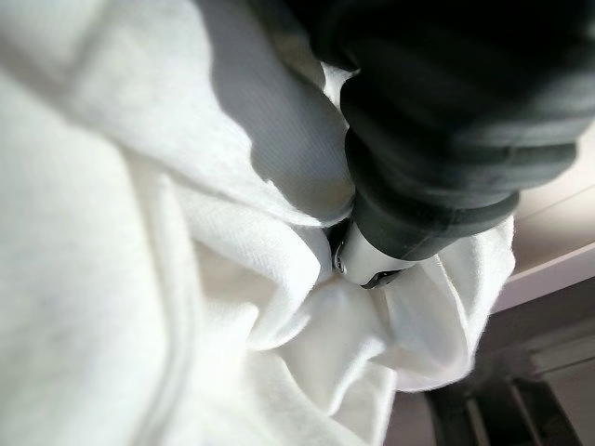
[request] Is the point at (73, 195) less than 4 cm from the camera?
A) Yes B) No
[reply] B
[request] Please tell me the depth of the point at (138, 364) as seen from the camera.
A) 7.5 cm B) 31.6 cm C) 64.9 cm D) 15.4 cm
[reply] A
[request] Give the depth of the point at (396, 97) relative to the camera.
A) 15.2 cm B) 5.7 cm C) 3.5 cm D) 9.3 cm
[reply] B
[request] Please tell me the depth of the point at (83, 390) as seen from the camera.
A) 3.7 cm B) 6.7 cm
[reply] B
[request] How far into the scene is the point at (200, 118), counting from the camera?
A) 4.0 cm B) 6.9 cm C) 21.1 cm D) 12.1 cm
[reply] B
